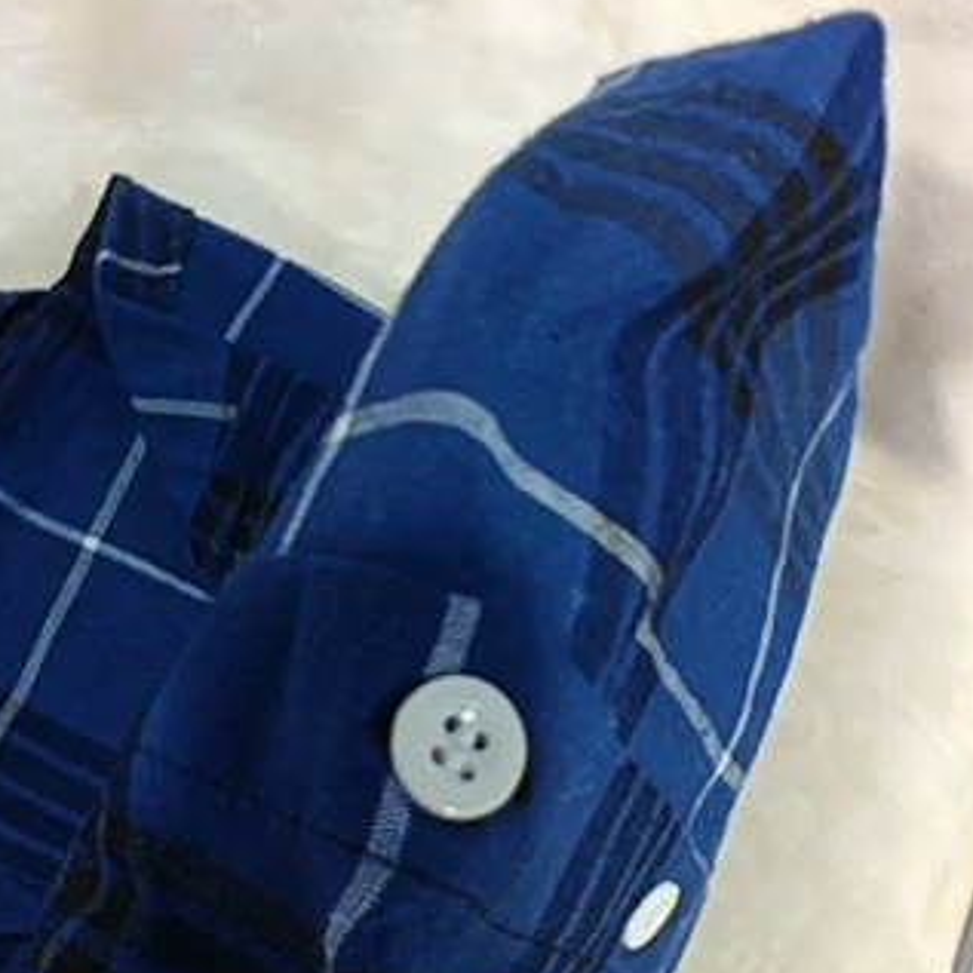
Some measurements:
- If someone dragged the small white button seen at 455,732 to the plaid shirt seen at 59,621, would that drag bring the object closer to the camera or farther from it?
- Farther.
- Would the plaid shirt seen at 59,621 need to be nudged right or left to be horizontally centred in the image?
- Right.
- Which way must the plaid shirt seen at 59,621 move to reach the small white button, left or right?
- Right.
